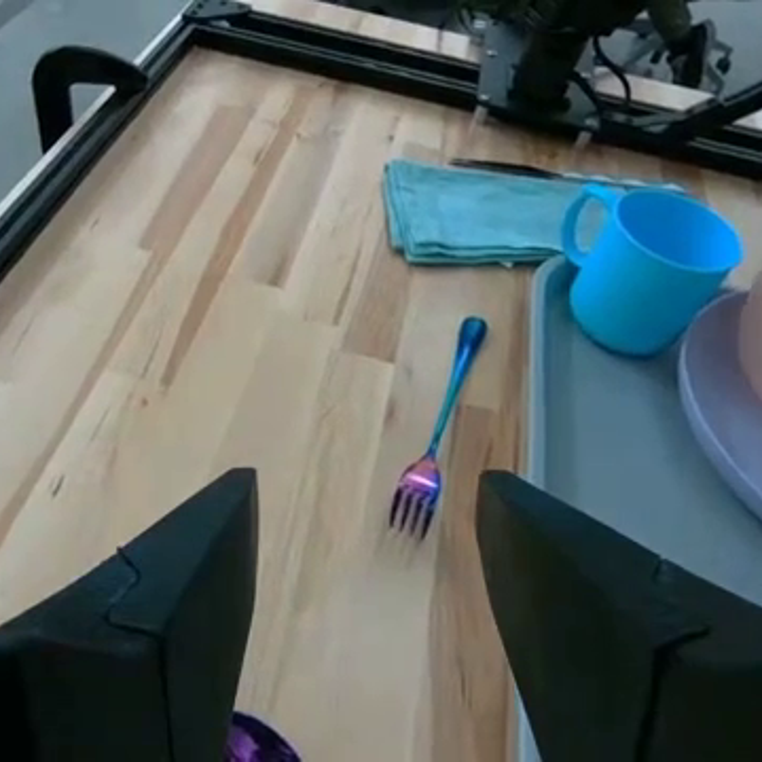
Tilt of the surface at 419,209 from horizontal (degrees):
5
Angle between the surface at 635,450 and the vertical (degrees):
89
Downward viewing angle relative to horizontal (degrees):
48
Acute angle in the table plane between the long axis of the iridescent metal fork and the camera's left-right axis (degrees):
74
